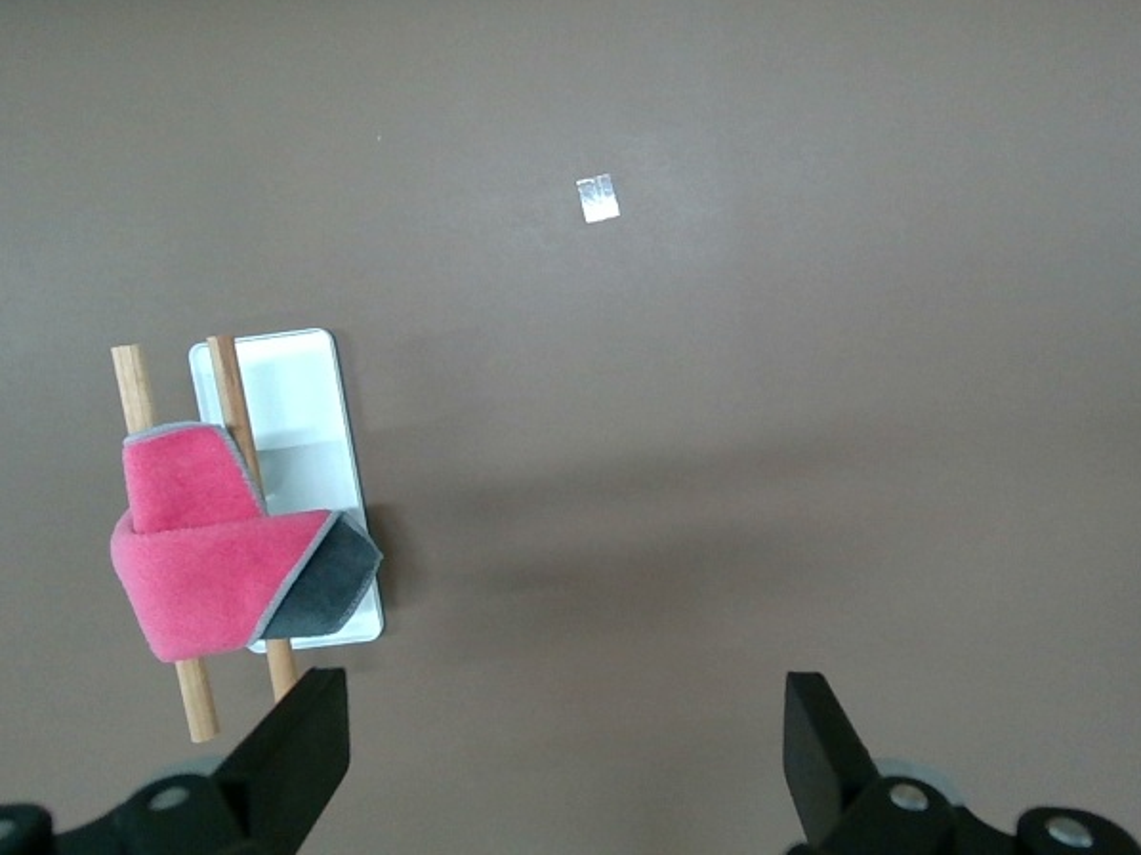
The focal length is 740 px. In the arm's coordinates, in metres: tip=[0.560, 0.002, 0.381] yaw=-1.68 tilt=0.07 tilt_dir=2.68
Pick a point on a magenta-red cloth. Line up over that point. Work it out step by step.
Magenta-red cloth: pixel (210, 563)
Where the gripper would land: (615, 409)
Offset right in the image: about -0.234 m
Offset up in the image: about -0.067 m
Image right, in the arm's axes = (cos(yaw), sin(yaw)) = (cos(-1.68), sin(-1.68)) = (-0.109, -0.994)
Image up, in the arm's axes = (-sin(yaw), cos(yaw)) = (0.994, -0.109)
Move = offset right * image right + offset up * image up = -0.234 * (-0.109, -0.994) + (-0.067) * (0.994, -0.109) = (-0.041, 0.240) m
Goal = tip + move = (0.560, 0.002) + (-0.041, 0.240) = (0.519, 0.242) m
Length of the move = sqrt((-0.041)^2 + 0.240^2) = 0.243 m
Lined up to begin with (within 0.02 m)? 0.243 >= 0.02, so no
